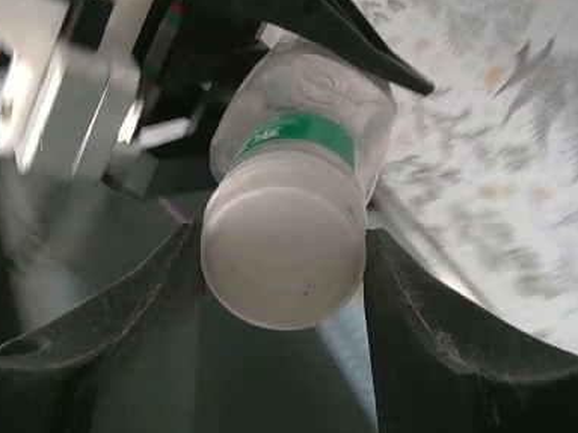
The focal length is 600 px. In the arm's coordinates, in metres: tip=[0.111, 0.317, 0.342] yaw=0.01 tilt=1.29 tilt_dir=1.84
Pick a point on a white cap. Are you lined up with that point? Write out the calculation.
White cap: pixel (279, 255)
Spot straight below the gripper: (287, 236)
Offset right in the image ≈ 0.006 m
Offset up in the image ≈ -0.007 m
Image right, in the arm's axes = (cos(yaw), sin(yaw)) = (cos(0.01), sin(0.01)) = (1.000, 0.010)
Image up, in the arm's axes = (-sin(yaw), cos(yaw)) = (-0.010, 1.000)
Move = offset right * image right + offset up * image up = 0.006 * (1.000, 0.010) + (-0.007) * (-0.010, 1.000) = (0.006, -0.007) m
Goal = tip + move = (0.111, 0.317) + (0.006, -0.007) = (0.117, 0.310) m
Distance to move = sqrt(0.006^2 + (-0.007)^2) = 0.009 m
Lined up (within 0.02 m)? 0.009 < 0.02, so yes
